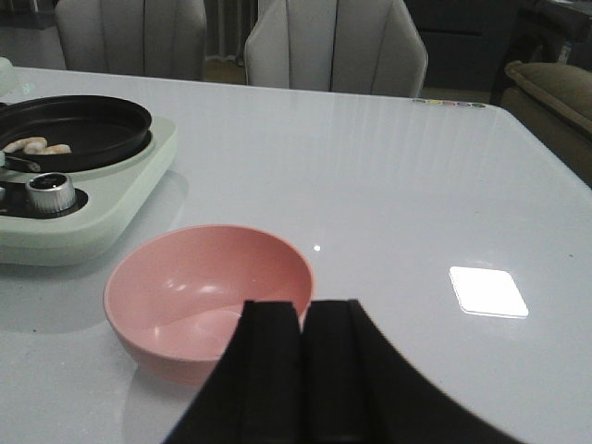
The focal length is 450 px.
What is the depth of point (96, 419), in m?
0.280
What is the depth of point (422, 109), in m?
0.841
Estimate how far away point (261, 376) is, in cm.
8.2
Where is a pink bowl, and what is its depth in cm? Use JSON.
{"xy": [176, 295], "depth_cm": 33.9}
